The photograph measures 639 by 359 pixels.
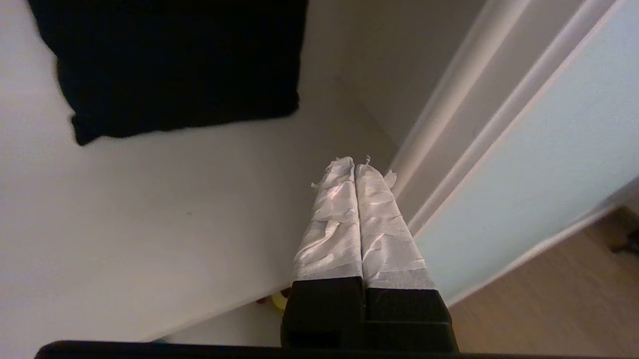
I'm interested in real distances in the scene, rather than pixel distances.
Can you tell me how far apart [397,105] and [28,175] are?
0.744 meters

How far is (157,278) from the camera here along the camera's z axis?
1.482 ft

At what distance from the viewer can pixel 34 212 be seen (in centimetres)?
48.3

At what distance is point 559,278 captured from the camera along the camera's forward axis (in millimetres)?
1459

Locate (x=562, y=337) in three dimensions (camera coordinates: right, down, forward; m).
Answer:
(0.938, 0.596, 1.223)

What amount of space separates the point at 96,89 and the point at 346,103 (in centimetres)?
59.5

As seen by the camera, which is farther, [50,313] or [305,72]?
[305,72]

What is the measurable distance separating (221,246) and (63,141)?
37.6 centimetres

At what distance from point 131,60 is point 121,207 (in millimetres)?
291

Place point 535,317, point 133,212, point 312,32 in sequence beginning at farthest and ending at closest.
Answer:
point 535,317, point 312,32, point 133,212

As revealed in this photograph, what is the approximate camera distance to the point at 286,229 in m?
0.565

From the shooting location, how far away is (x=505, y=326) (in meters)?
1.203

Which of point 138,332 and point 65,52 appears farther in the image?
point 65,52

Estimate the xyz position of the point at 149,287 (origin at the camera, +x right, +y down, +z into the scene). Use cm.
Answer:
(-23.1, 14.4, 44.2)

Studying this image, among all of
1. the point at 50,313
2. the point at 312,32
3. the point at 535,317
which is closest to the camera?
the point at 50,313

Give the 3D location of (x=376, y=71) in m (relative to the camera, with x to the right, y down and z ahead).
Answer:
(0.153, -0.291, 0.846)

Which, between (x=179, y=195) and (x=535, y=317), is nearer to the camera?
(x=179, y=195)

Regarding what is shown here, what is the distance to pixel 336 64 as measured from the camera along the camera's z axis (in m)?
0.929

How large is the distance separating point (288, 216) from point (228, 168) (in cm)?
16.2

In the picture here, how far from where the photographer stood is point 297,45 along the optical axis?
30.78 inches

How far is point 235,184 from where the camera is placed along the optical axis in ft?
2.020

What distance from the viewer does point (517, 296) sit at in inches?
52.06

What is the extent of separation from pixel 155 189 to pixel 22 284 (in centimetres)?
21.6
